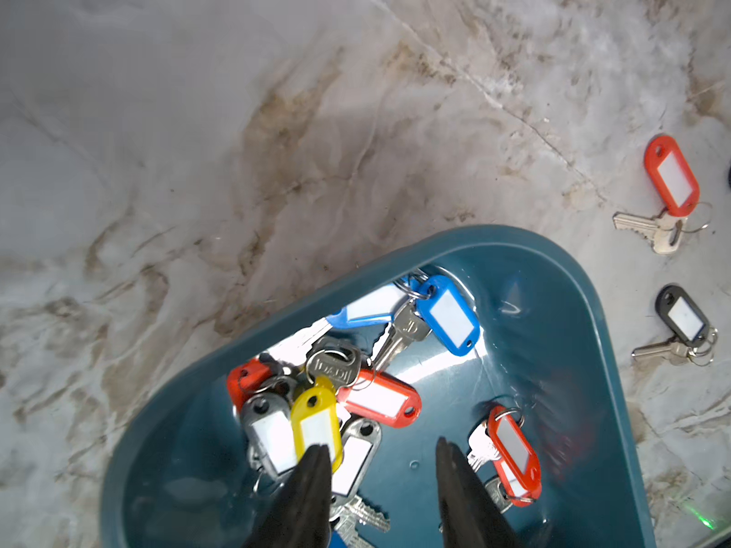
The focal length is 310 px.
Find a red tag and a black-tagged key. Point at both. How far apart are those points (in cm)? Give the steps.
Red tag: pixel (666, 164), depth ≈ 17.3 cm
Black-tagged key: pixel (678, 311), depth ≈ 19.8 cm
Gap across the image ≈ 8.5 cm
Depth gap = 19.8 - 17.3 = 2.5 cm
Distance = sqrt(gap across the image^2 + depth gap^2) = sqrt(8.5^2 + 2.5^2) = 8.9 cm
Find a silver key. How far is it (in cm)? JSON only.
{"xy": [410, 329], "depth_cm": 15.3}
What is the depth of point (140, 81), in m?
0.12
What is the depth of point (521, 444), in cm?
17.7
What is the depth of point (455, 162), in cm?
14.8
